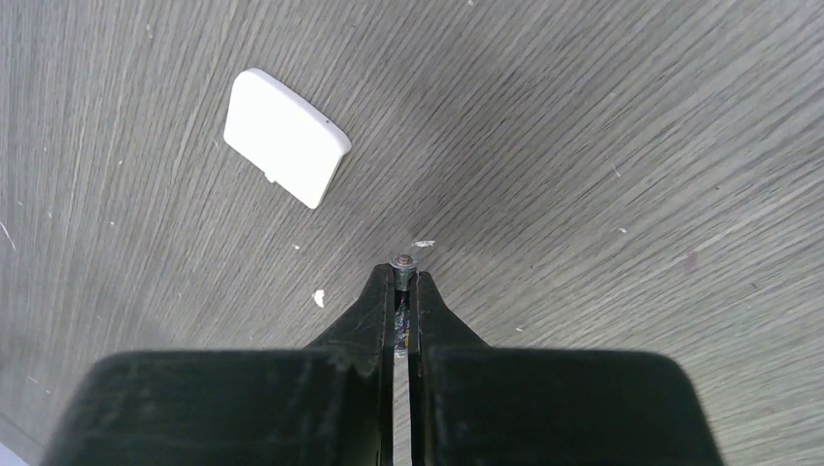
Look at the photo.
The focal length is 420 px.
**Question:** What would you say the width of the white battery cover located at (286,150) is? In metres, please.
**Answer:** 0.049 metres.

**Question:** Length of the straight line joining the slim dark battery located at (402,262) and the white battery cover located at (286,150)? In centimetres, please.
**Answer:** 6.4 centimetres.

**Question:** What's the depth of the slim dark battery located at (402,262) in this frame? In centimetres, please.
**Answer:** 14.4 centimetres.

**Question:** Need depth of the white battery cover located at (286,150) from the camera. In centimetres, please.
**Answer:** 16.1 centimetres.

